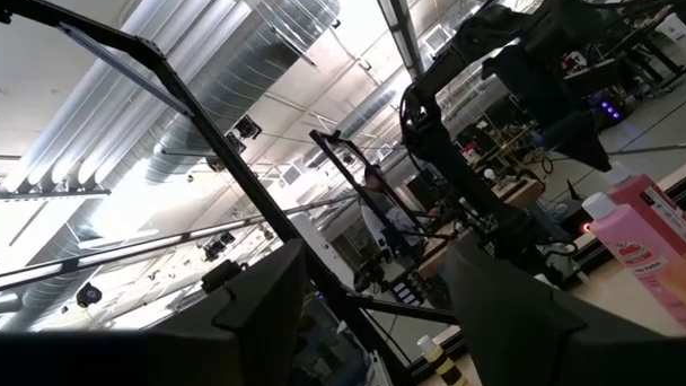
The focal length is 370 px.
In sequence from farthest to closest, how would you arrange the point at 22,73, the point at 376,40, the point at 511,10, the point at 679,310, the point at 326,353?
the point at 376,40
the point at 326,353
the point at 22,73
the point at 511,10
the point at 679,310

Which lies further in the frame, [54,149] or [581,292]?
[54,149]

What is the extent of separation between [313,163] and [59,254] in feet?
10.110

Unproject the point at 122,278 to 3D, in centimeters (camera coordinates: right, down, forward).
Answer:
(-261.5, 101.1, 432.5)

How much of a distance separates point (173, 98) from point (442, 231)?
193.5 cm

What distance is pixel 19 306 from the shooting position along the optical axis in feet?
10.464

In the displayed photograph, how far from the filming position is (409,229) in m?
2.602

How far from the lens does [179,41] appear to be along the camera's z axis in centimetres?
221.8

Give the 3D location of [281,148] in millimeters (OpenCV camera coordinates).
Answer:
(-828, -600, 4949)

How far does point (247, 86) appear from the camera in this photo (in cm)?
292.2

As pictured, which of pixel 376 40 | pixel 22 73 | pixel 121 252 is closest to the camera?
pixel 22 73

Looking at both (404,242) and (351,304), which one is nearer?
(351,304)

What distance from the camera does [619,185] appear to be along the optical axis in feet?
1.566

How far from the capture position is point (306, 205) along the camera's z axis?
16.742ft

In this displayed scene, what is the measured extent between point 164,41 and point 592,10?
2166 mm

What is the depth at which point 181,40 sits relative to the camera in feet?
7.266

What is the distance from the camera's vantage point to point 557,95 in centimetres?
48.6

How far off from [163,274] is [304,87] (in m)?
3.022

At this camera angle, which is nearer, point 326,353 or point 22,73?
point 22,73

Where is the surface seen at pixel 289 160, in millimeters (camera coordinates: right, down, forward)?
(-768, -461, 5270)

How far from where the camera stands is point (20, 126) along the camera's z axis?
93.29 inches

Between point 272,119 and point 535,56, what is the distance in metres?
4.003

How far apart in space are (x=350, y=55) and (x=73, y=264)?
11.079 feet
